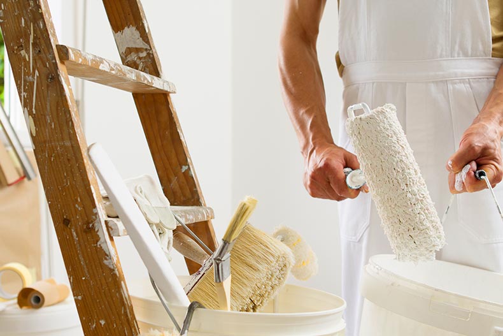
Input: How long do you think the bucket rim at 267,314 is (cm)?
Output: 32 centimetres
Input: The paint roller at 394,183 — depth (cm)?
Output: 140 centimetres
Input: From this vantage point, how far off is the metal roller rod at 165,305 (cm)?
Output: 123 centimetres
Input: The bucket rim at 267,314 or the brown paper roll at 42,294, farther from camera?
Output: the brown paper roll
